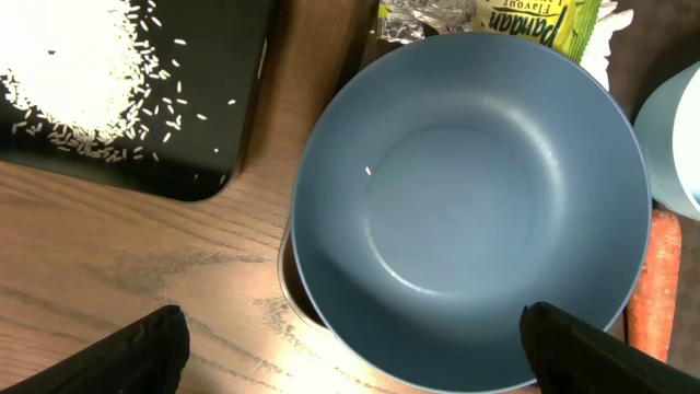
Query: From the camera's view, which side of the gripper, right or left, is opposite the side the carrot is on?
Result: left
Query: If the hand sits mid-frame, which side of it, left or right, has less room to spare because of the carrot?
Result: right
